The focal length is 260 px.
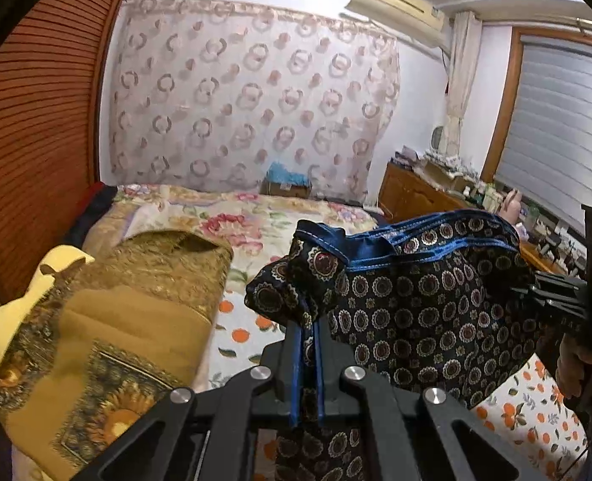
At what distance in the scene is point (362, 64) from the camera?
1662 mm

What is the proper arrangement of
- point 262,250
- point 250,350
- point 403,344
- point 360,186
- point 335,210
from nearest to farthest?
point 403,344 < point 250,350 < point 262,250 < point 335,210 < point 360,186

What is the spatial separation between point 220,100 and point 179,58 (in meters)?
0.478

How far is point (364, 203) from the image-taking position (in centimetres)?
231.2

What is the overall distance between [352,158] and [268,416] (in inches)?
85.78

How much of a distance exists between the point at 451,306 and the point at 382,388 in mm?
134

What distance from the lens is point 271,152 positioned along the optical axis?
193.5 cm

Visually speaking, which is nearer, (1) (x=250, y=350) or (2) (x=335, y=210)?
(1) (x=250, y=350)

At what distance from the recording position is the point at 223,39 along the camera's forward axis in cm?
139.2

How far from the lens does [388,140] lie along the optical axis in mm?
2060

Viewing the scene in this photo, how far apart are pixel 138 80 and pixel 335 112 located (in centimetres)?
155.2

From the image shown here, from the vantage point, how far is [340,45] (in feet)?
5.120

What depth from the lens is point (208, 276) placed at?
0.246 m

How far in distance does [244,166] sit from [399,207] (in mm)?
1300

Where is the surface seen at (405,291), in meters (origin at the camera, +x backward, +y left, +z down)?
(-0.162, -0.074, 0.034)

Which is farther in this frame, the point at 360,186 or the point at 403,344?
the point at 360,186

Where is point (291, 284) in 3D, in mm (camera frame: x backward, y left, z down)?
(-115, 2, 20)

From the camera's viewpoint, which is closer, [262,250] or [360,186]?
[262,250]

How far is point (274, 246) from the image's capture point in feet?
3.283

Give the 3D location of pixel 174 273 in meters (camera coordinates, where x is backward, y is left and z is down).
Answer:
(-0.229, 0.117, 0.031)

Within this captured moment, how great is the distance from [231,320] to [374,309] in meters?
0.204

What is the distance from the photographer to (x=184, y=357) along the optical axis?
0.166 meters

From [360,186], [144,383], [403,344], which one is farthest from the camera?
[360,186]
